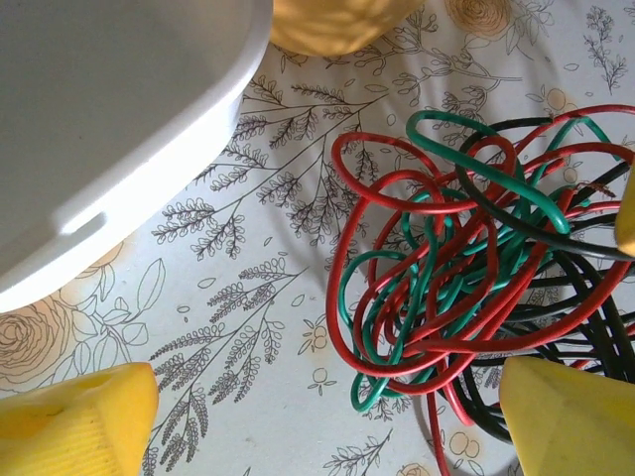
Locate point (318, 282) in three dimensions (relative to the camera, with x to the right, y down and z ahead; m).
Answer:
(-0.001, 0.018, 0.160)

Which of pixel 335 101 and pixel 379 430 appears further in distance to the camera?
pixel 335 101

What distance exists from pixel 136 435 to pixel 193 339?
0.205 ft

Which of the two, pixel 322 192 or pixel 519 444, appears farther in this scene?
pixel 322 192

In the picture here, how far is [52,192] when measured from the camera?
0.147m

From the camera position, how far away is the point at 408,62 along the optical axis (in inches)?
7.48

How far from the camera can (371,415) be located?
15.2 centimetres

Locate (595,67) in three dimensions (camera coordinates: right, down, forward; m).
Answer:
(0.152, -0.095, 0.212)

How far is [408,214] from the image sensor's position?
6.33 inches

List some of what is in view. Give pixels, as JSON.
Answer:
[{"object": "cables", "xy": [466, 268]}]

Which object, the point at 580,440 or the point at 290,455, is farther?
the point at 290,455

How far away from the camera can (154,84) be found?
0.161 metres

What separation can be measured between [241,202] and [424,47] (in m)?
0.122

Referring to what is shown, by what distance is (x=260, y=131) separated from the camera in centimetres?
16.9

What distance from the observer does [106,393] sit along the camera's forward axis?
76mm

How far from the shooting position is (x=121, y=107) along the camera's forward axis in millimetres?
157

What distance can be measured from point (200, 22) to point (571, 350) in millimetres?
217

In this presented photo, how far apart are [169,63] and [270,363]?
0.132 metres
